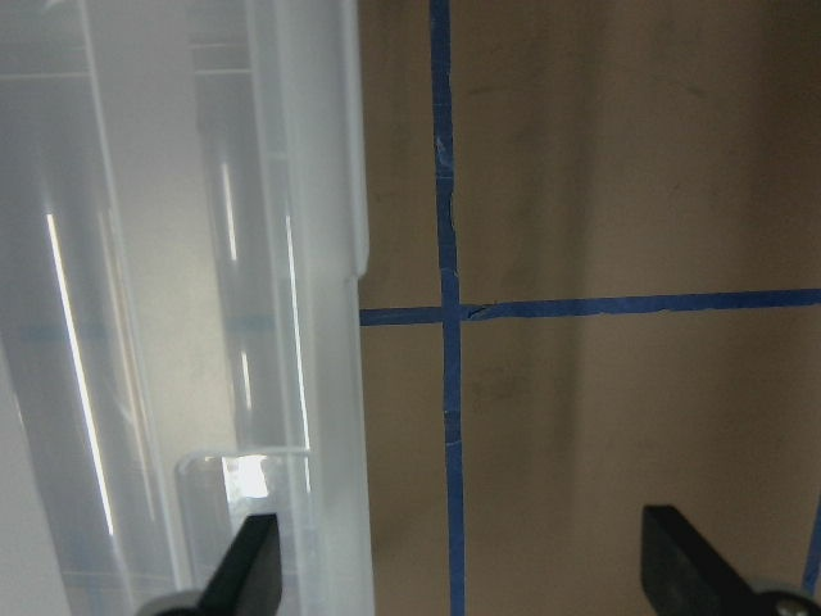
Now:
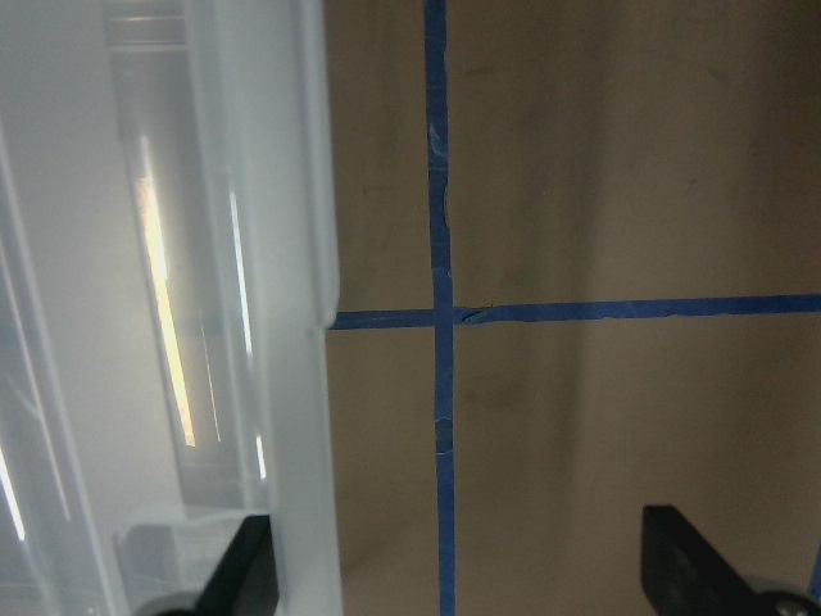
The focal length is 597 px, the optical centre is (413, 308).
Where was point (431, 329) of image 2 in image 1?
[440, 324]
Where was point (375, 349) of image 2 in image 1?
[388, 344]
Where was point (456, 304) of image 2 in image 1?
[462, 302]
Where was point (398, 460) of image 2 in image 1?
[410, 450]
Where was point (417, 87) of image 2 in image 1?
[425, 105]
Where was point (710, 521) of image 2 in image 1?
[706, 510]
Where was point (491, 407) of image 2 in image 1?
[496, 399]
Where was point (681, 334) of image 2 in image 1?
[672, 328]
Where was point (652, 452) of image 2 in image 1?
[648, 442]
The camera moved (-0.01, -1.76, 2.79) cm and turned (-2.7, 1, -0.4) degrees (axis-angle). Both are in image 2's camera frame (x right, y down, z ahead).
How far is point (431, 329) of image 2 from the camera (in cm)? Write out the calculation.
Match in image 1: (440, 324)
Lens distortion: small
Without the rotation = (440, 324) rotated by (2.7, -1, 0.4) degrees = (430, 296)
Disparity in y = 296 - 329 = -33 px
Pixels from centre = 296 - 308 = -12 px
Depth = (focal length * move down - pixels from centre * move ahead) / disparity = (597 * (-1.76) - (-12) * 2.79) / (-33) = (-1050.72 - (-33.48)) / (-33) = -1017.24 / (-33) = 30.8 cm
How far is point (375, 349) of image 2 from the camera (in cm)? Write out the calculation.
Match in image 1: (388, 344)
Lens distortion: small
Without the rotation = (388, 344) rotated by (2.7, -1, 0.4) degrees = (377, 316)
Disparity in y = 316 - 349 = -33 px
Pixels from centre = 316 - 308 = 8 px
Depth = (focal length * move down - pixels from centre * move ahead) / disparity = (597 * (-1.76) - 8 * 2.79) / (-33) = (-1050.72 - 22.32) / (-33) = -1073.04 / (-33) = 32.5 cm
